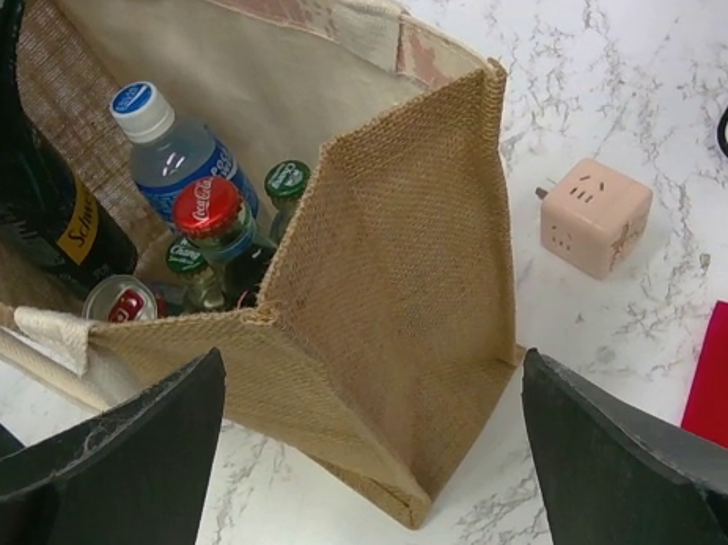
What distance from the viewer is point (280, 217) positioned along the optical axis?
355 millimetres

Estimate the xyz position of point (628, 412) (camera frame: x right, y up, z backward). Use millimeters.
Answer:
(45, -24, -102)

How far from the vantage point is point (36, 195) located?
334mm

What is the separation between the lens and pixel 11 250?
0.356 metres

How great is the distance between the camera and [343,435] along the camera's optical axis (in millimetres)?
291

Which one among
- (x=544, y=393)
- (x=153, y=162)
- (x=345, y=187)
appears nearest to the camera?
(x=544, y=393)

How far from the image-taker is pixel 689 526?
0.068 meters

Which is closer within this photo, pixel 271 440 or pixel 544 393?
pixel 544 393

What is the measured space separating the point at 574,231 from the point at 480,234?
0.155 metres

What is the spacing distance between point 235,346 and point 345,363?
60 millimetres

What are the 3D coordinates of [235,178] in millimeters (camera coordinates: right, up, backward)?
(-83, 61, -400)

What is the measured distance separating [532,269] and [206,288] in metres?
0.253

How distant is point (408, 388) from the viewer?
0.348 m

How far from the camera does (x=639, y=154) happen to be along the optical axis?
50.6 centimetres

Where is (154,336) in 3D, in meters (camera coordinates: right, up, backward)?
(-0.070, -0.022, -0.209)

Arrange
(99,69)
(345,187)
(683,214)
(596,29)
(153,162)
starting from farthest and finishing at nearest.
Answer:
(596,29)
(683,214)
(99,69)
(153,162)
(345,187)

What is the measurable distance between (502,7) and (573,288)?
35.5 cm

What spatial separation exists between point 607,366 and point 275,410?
0.802 ft

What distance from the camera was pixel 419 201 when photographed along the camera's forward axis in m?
0.261

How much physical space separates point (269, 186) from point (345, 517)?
0.722ft

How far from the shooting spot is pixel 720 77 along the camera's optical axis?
20.88 inches

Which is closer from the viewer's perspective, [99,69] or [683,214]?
[99,69]
